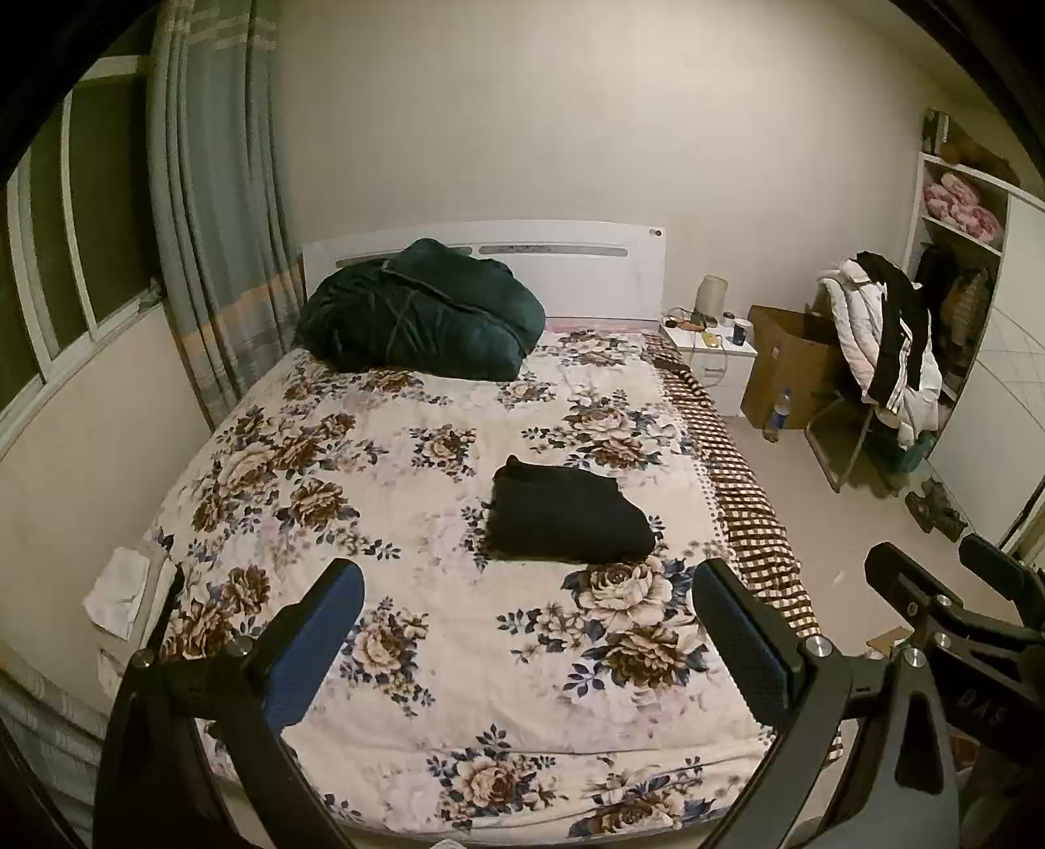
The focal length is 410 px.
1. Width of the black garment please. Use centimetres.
That'd be about 35.4 centimeters.
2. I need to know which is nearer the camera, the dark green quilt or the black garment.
The black garment.
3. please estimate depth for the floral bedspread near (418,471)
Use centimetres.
98.9 centimeters from the camera.
